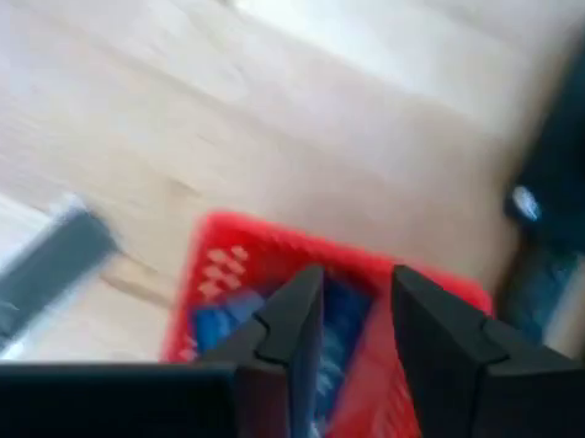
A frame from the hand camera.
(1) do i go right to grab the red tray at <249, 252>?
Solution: No.
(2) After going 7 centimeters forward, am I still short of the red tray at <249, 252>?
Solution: No.
